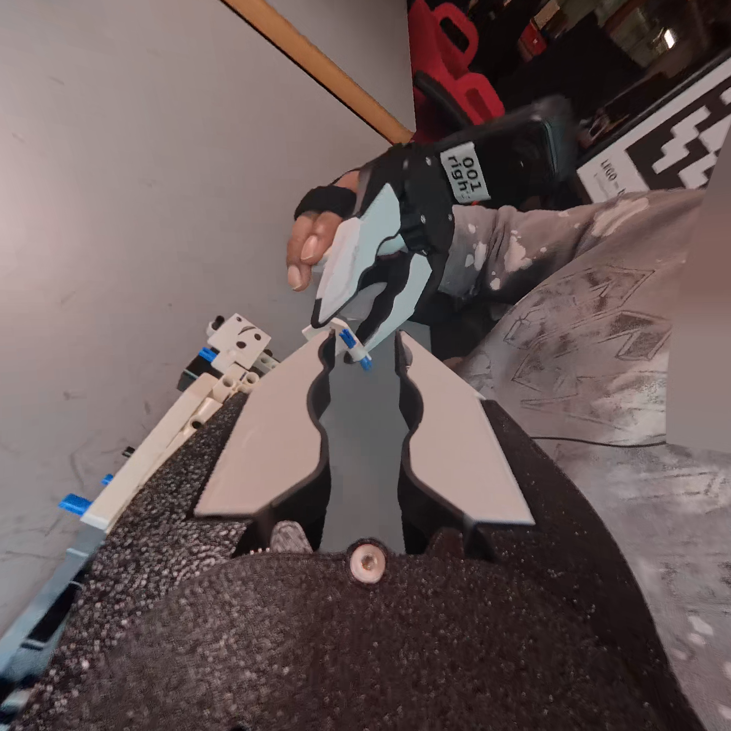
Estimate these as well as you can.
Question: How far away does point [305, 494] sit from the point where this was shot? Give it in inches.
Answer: 3 in.

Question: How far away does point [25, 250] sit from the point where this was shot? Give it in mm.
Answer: 190 mm.

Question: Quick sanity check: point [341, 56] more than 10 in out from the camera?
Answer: Yes.

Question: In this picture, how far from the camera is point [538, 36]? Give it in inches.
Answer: 132 in.

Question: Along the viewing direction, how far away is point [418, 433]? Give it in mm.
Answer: 82 mm.

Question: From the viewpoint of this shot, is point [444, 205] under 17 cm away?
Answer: No.

